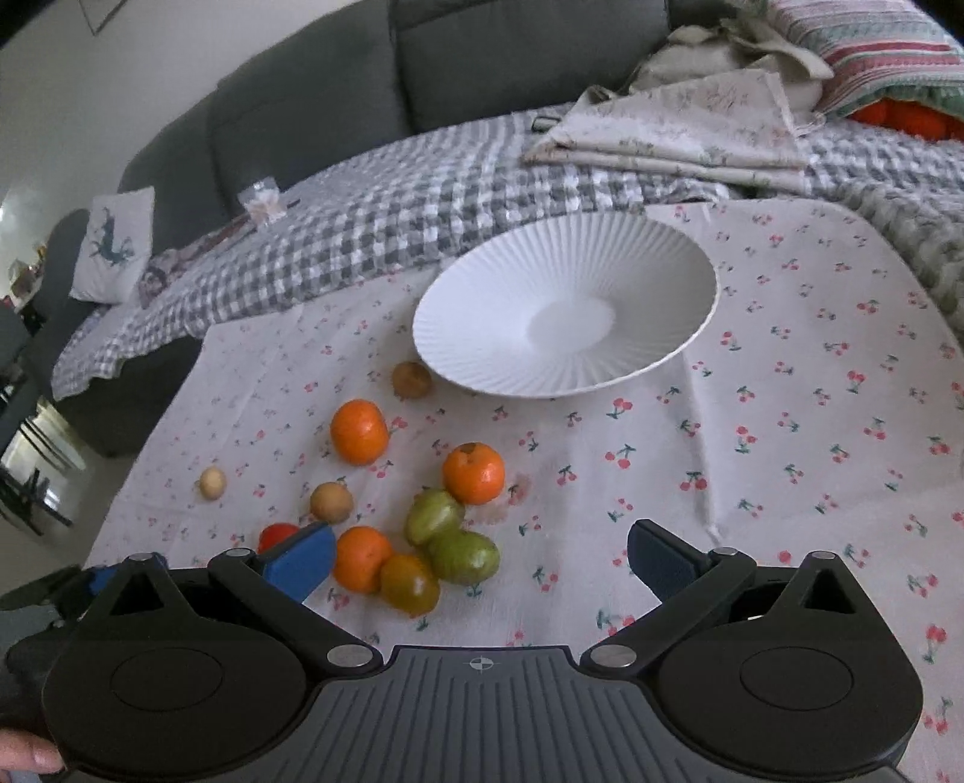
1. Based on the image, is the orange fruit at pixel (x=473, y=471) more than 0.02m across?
Yes
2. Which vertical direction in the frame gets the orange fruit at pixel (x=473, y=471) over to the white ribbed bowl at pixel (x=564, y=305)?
Up
